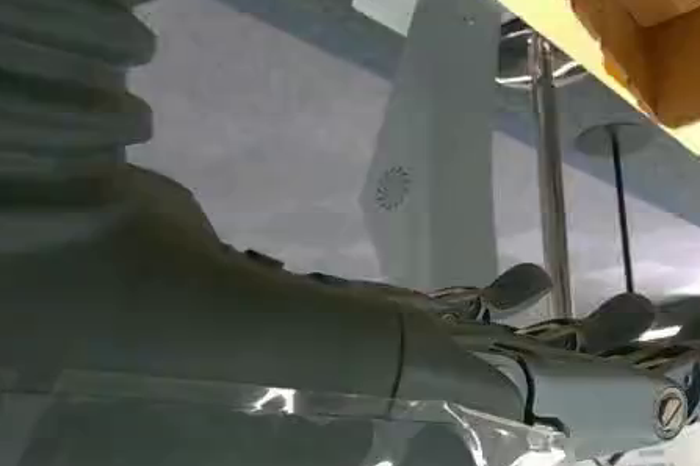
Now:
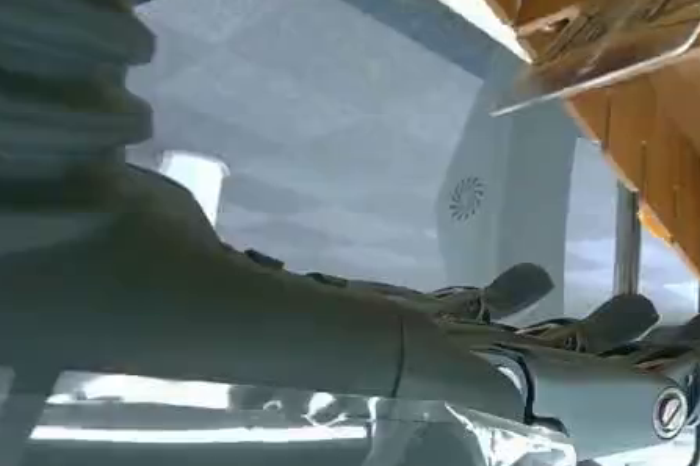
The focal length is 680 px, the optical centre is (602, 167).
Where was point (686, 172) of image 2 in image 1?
[632, 38]
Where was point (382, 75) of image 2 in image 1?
[286, 86]
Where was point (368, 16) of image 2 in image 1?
[267, 24]
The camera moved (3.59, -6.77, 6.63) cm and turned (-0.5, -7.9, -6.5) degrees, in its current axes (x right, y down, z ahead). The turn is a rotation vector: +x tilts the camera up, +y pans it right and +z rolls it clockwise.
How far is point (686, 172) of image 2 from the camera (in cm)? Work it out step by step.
Match in image 1: (632, 38)
Lens distortion: small
Corrected for the turn = (632, 38) rotated by (0.5, 7.9, 6.5) degrees = (742, 39)
Disparity in y = 39 - 172 = -133 px
Pixels from centre = 39 - 167 = -128 px
Depth = (focal length · move down - pixels from centre · move ahead) / disparity = (680 · (-6.77) - (-128) · 6.63) / (-133) = (-4603.6 - (-848.64)) / (-133) = -3754.96 / (-133) = 28.2 cm
